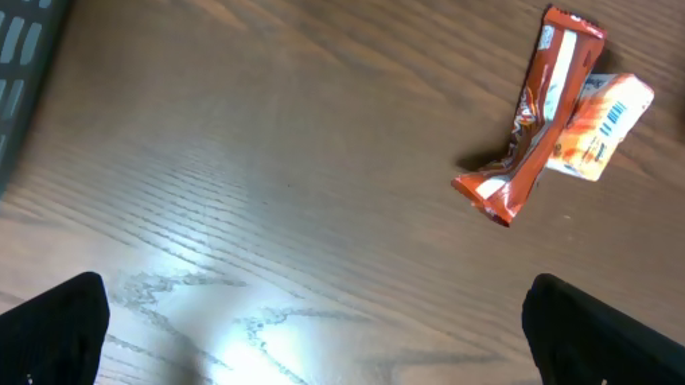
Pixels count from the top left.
Would a robot that believes the packet at <614, 101> is further right than the red-orange candy bar in this view be mistaken? -> No
Swiping on a touchscreen showing this image from the packet at <614, 101> straight over to the red-orange candy bar, would the swipe go left or right? -> Left
